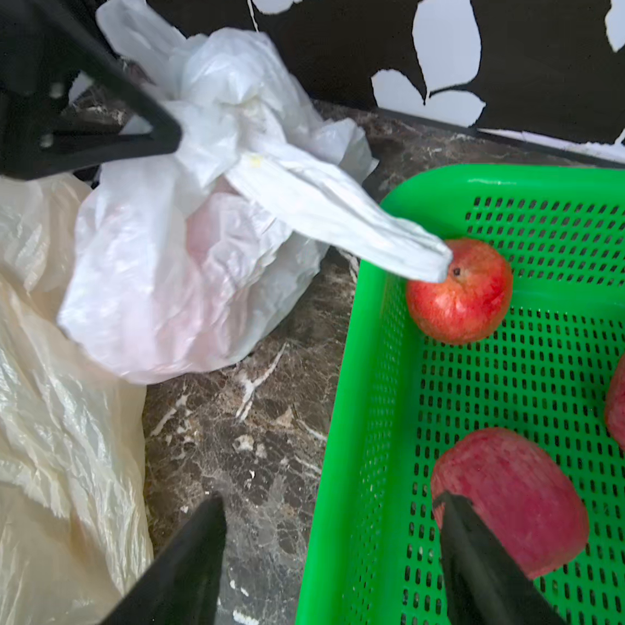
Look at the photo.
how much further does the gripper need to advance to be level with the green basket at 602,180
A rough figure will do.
Something like 7 inches.

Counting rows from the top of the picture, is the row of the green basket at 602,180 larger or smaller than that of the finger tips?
The row number is smaller for the green basket at 602,180.

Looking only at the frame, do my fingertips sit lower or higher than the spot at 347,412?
The fingertips are lower in the frame.

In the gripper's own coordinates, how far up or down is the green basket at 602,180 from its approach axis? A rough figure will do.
It's 2 inches up.

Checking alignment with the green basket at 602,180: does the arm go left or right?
Right for the green basket at 602,180.

